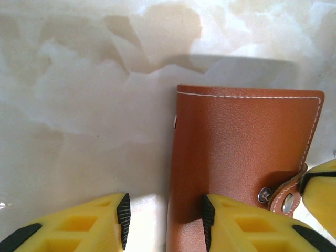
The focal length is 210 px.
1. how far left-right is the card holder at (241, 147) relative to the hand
right 0.033 metres
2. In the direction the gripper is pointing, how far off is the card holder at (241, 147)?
0.008 metres
